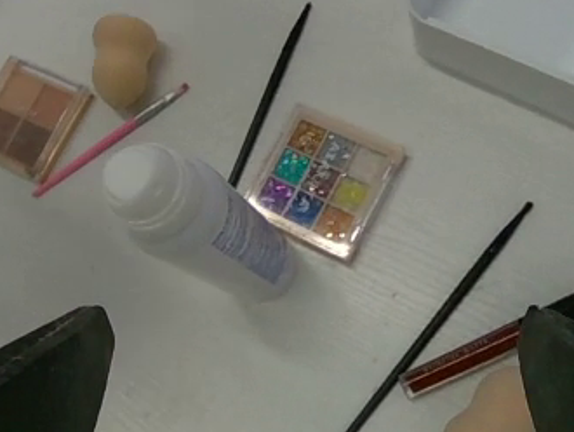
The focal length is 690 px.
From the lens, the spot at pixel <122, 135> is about 43 cm away.
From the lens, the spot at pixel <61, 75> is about 45 cm away.
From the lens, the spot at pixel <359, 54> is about 40 cm away.
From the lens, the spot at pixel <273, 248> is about 34 cm away.
